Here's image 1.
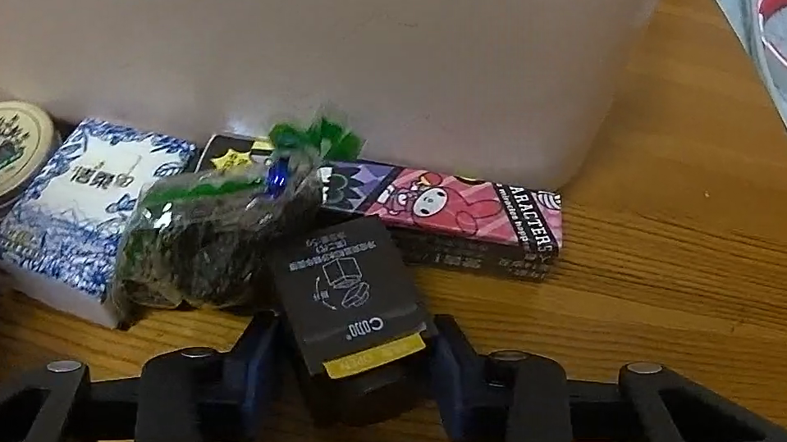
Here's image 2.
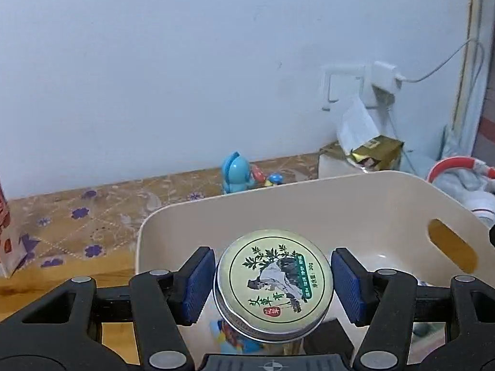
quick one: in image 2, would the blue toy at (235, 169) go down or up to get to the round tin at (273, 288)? Down
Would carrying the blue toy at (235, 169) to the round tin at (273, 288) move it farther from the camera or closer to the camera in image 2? Closer
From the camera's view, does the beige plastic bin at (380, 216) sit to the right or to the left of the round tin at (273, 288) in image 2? Right
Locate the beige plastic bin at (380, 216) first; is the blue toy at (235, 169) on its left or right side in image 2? Left
